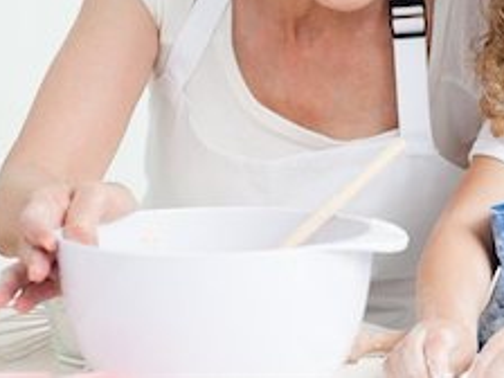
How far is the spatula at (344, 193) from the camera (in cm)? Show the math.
Opposite edges: (286, 248), (403, 140)
Actual size ≈ 11.3 cm
Apparent size = sqrt((403 - 286)^2 + (248 - 140)^2) = 159 px
Focal length ≈ 1740 px
Depth = focal length * actual size / apparent size = 1740 * 11.3 / 159 = 123.7 cm
